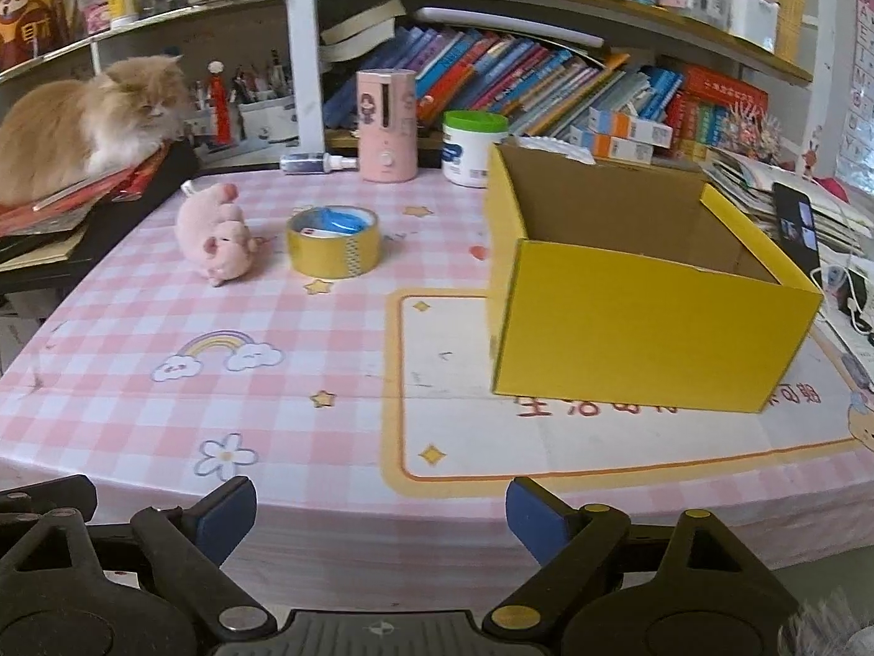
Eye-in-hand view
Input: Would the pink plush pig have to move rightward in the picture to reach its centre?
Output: yes
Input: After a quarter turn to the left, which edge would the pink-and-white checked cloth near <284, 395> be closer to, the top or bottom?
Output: bottom
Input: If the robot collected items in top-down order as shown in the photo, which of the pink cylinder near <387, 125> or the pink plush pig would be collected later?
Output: the pink plush pig
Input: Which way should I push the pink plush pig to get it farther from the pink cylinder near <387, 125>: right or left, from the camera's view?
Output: left
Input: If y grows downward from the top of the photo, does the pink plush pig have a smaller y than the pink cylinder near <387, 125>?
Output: no
